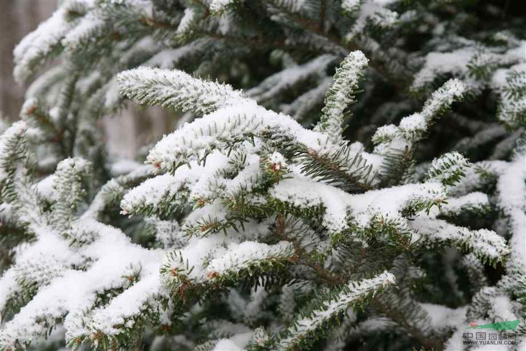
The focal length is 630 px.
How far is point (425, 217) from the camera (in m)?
0.627
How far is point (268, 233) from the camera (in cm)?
62.5
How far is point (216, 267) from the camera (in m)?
0.554
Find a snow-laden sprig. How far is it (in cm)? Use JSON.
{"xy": [176, 90], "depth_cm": 58.0}
